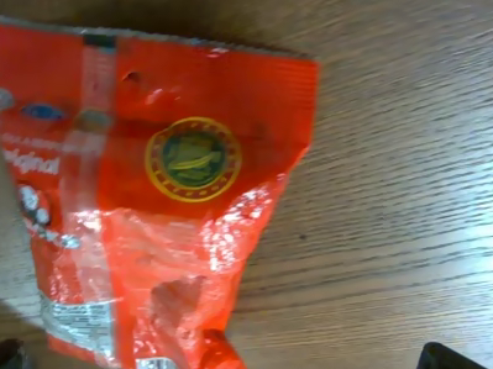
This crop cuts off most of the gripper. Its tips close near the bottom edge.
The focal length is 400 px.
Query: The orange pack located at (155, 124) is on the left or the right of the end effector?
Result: Left.
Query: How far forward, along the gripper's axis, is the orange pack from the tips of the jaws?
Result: Roughly 5.5 cm.
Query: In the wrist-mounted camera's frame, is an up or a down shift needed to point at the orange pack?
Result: Up.
